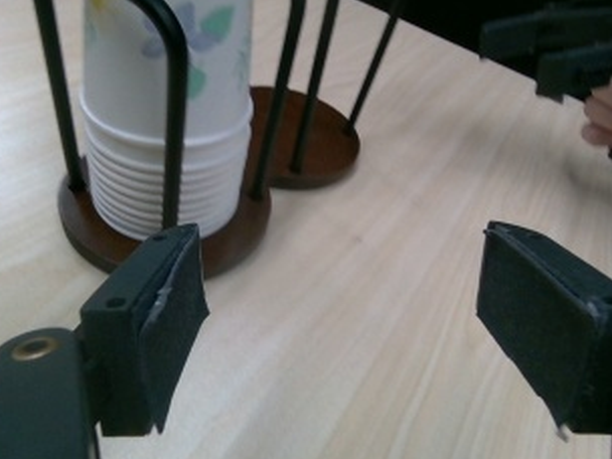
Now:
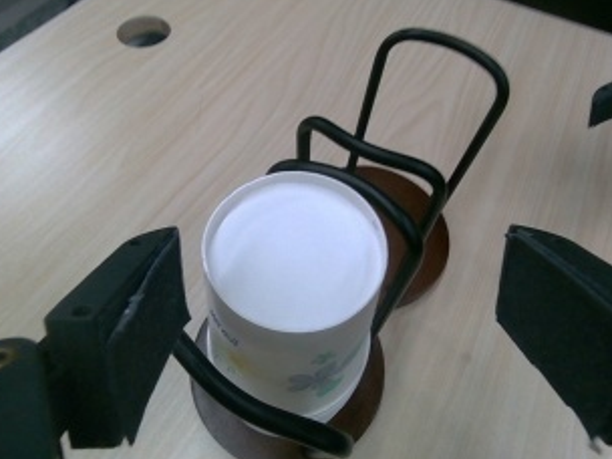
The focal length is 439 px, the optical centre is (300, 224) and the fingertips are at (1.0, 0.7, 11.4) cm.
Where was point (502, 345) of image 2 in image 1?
[396, 238]
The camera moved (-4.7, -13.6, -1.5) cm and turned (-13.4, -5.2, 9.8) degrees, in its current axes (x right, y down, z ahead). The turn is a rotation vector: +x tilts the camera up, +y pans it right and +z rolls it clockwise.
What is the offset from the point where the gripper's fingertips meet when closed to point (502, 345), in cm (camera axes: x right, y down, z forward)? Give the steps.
In image 1: (396, 238)
Lens distortion: small
With the camera's turn undone = (396, 238) rotated by (13.4, 5.2, -9.8) degrees = (434, 112)
Parallax in y = 112 - 345 = -233 px
Pixels from centre = 112 - 224 = -112 px
Depth = (focal length * move down - pixels from centre * move ahead) / parallax = (439 * (-13.6) - (-112) * (-1.5)) / (-233) = (-5970.4 - 168) / (-233) = -6138.4 / (-233) = 26.3 cm
Right of the camera = (x - centre x) * depth / focal length = (502 - 300) * 26.3 / 439 = 12.1 cm
Down from the camera = (y - centre y) * depth / focal length = (345 - 224) * 26.3 / 439 = 7.2 cm
From the fingertips = (right, down, depth) - fingertips = (12.1, 7.2, 26.3) - (1.0, 0.7, 11.4) = (11.1, 6.5, 14.9) cm
Is that point where the fingertips would close? no
